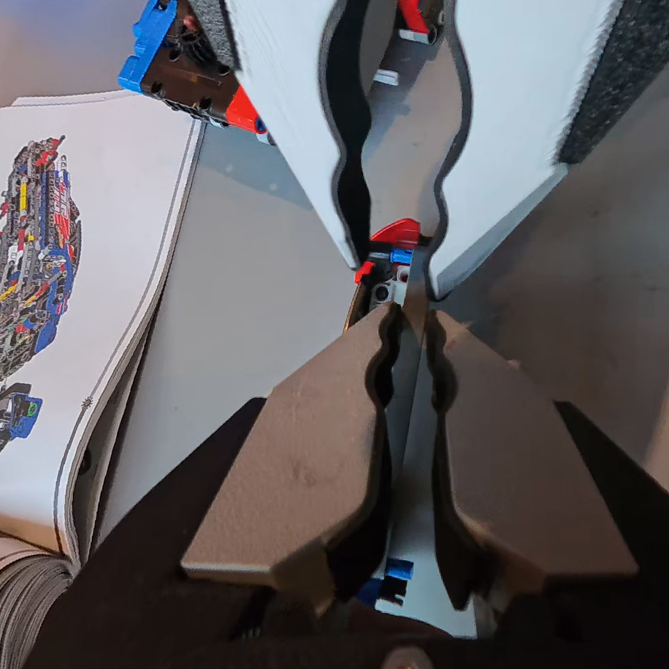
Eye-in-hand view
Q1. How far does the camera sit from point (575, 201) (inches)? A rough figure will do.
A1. approx. 6 in

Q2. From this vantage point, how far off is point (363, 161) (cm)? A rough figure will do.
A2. approx. 22 cm

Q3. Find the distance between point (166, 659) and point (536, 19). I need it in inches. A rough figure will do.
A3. approx. 4 in

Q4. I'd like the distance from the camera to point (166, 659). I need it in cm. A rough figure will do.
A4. approx. 6 cm

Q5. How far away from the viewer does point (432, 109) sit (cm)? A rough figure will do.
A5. approx. 20 cm

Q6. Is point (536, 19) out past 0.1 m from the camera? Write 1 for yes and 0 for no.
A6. 0

